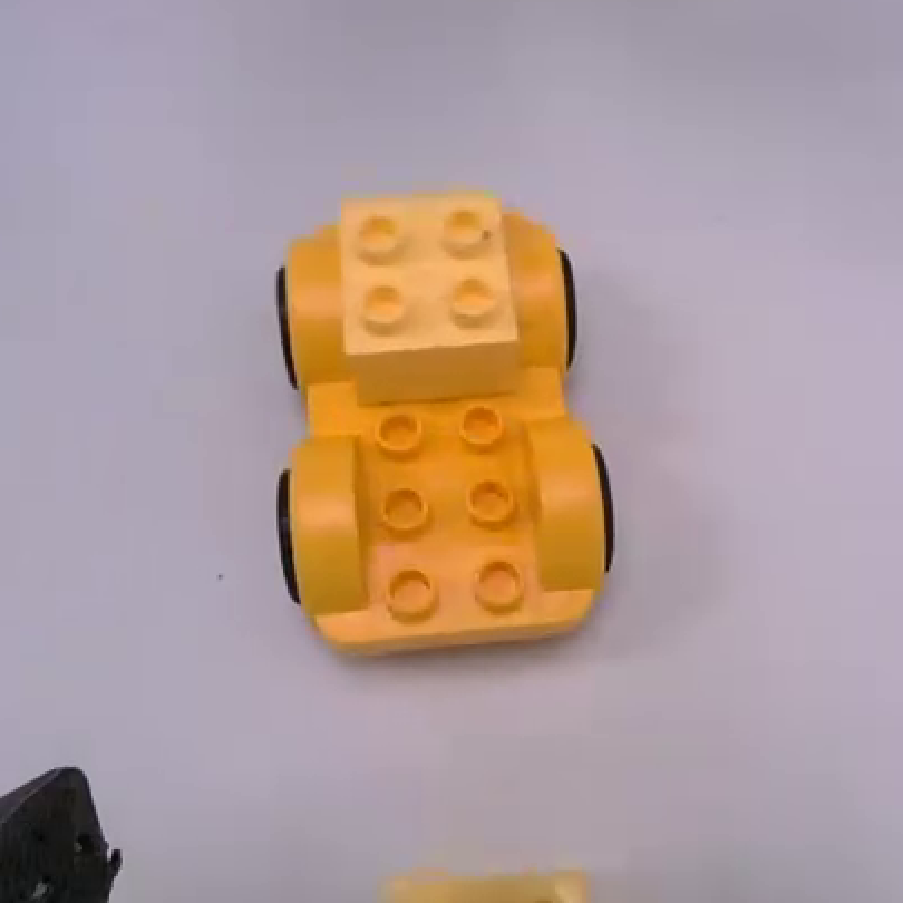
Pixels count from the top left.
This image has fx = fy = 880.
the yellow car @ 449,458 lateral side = left
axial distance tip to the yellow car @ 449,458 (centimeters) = 9
